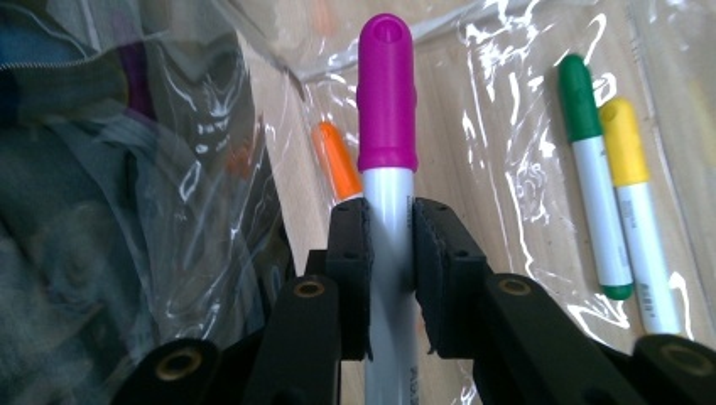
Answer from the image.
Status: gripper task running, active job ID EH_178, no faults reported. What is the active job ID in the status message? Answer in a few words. EH_178
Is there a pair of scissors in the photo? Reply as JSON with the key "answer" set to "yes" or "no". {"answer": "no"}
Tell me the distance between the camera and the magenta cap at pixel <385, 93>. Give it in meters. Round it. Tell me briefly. Somewhere near 0.11 m.
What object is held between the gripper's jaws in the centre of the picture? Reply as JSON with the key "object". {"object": "marker"}
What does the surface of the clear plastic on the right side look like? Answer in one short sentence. It is wrinkled and shiny, with bright white reflections.
